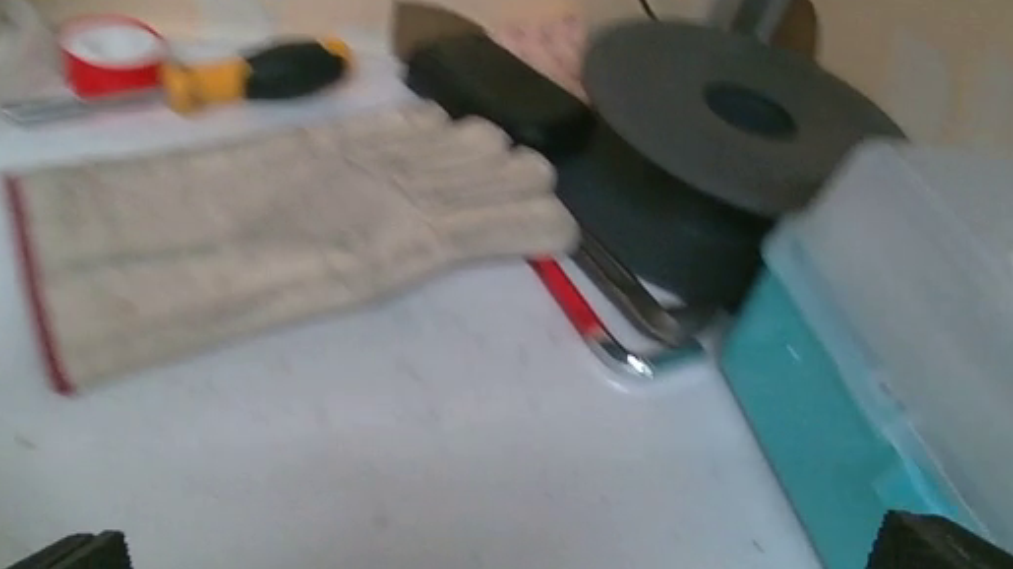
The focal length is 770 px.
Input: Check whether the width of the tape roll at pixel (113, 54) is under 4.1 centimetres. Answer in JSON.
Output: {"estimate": false}
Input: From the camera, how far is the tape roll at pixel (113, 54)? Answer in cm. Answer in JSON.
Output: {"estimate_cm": 39.6}
